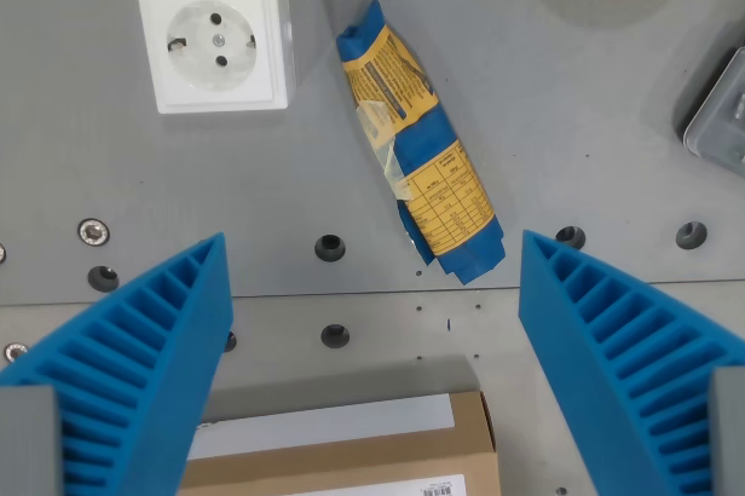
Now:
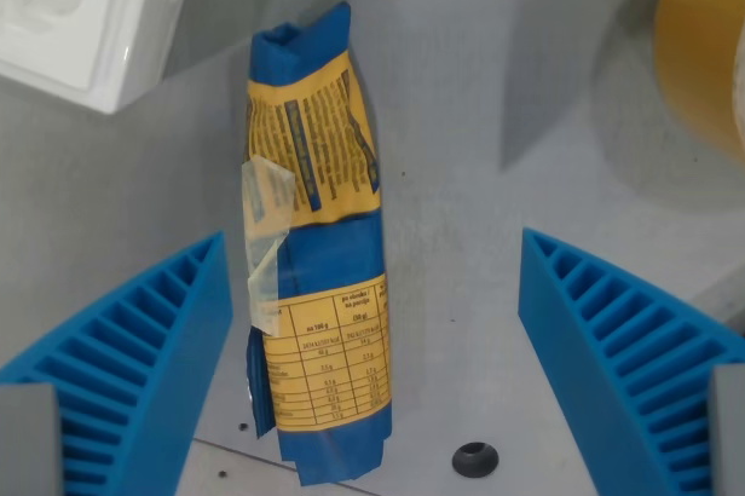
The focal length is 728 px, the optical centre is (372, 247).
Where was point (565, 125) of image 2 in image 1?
[526, 9]
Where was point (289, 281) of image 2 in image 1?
[406, 164]
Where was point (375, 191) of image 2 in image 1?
[432, 94]
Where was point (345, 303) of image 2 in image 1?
[442, 164]
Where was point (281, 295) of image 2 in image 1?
[405, 174]
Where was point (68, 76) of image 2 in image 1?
[261, 96]
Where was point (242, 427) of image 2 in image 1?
[418, 273]
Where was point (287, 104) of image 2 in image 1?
[366, 65]
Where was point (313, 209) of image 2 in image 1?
[403, 118]
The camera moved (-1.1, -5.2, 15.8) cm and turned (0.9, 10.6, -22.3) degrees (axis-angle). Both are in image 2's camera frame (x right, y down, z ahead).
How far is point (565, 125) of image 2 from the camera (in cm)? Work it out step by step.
Same point in image 1: (526, 9)
Lens distortion: small
Corrected for the turn = (526, 9) rotated by (-0.9, -10.6, 22.3) degrees = (465, 77)
Disparity in x = 465 - 565 = -100 px
Pixels from centre = 465 - 372 = 93 px
Depth = (focal length · move right - pixels from centre · move ahead) / disparity = (728 · (-1.1) - 93 · 15.8) / (-100) = (-800.8 - 1469.4) / (-100) = -2270.2 / (-100) = 22.7 cm
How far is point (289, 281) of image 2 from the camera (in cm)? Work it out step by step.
Same point in image 1: (406, 164)
Lens distortion: small
Corrected for the turn = (406, 164) rotated by (-0.9, -10.6, 22.3) degrees = (301, 168)
Disparity in y = 168 - 281 = -113 px
Pixels from centre = 168 - 247 = -79 px
Depth = (focal length · move down - pixels from centre · move ahead) / disparity = (728 · (-5.2) - (-79) · 15.8) / (-113) = (-3785.6 - (-1248.2)) / (-113) = -2537.4 / (-113) = 22.5 cm
